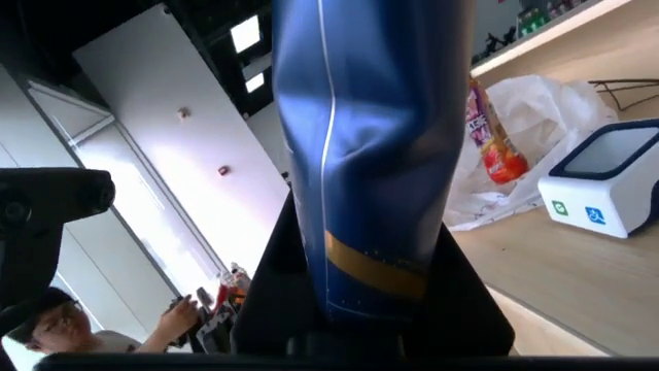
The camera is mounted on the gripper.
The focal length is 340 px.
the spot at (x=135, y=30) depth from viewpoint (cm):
309
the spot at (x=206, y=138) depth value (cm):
321
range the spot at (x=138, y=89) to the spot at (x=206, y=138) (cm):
74
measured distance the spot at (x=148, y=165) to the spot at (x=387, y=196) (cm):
343
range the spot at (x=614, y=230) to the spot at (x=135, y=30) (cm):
376
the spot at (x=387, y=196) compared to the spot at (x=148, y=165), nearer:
spot at (x=387, y=196)
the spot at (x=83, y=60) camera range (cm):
308
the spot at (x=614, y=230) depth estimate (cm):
31
